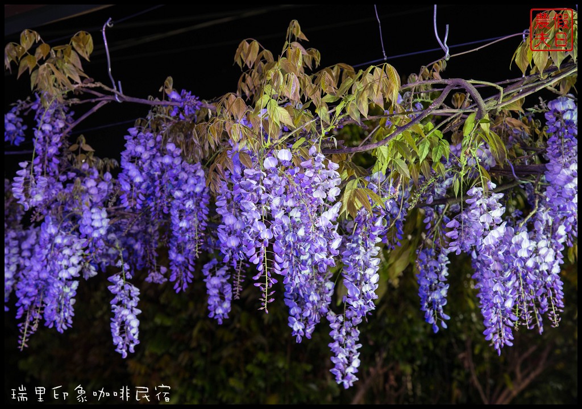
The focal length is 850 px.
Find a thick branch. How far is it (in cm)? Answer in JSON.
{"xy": [419, 117], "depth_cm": 125.6}
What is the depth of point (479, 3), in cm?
173.0
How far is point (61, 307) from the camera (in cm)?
161.0
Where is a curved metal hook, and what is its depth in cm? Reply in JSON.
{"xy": [109, 58], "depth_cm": 171.4}
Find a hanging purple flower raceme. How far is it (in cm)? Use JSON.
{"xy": [304, 235], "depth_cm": 124.7}
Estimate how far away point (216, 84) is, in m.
1.972
